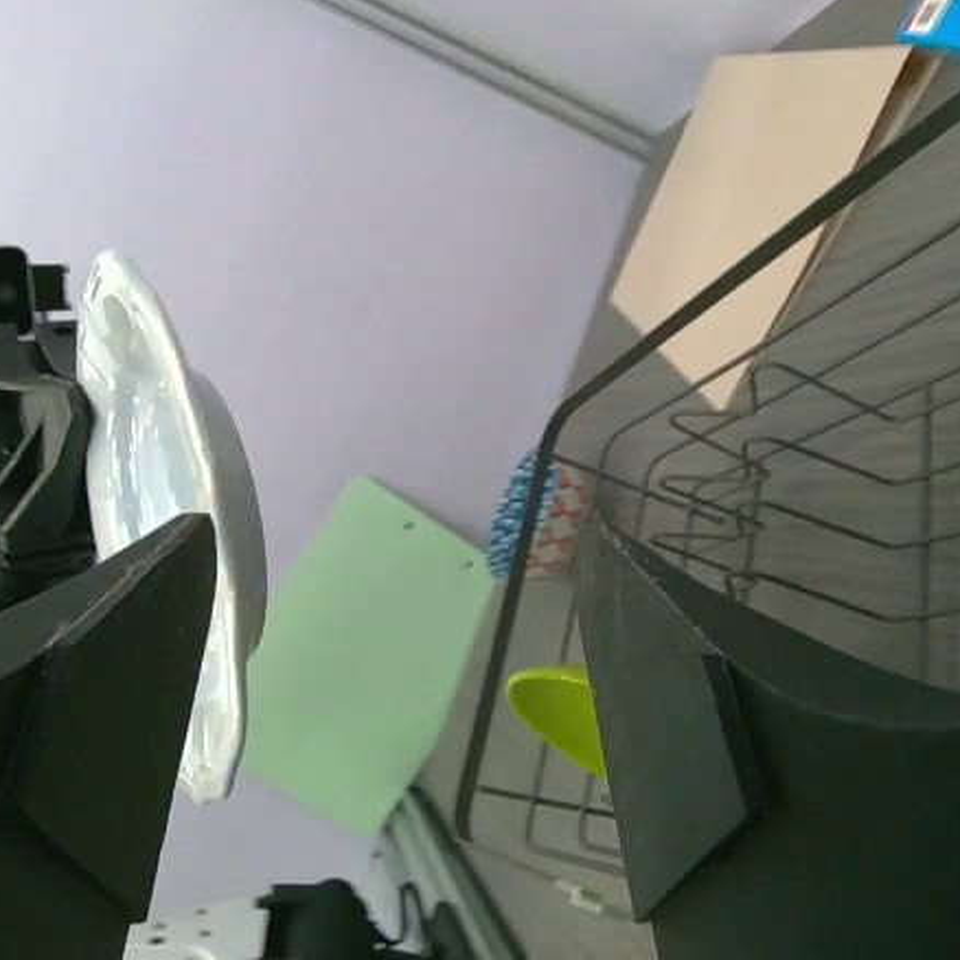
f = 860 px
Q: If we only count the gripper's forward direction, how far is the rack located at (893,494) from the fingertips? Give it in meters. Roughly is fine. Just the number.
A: 0.15
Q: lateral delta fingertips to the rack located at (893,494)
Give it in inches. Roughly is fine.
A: right by 9
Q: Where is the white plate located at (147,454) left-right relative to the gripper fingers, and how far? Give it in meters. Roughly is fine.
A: left by 0.07
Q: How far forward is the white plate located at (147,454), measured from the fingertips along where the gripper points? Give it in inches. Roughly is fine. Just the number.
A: 3
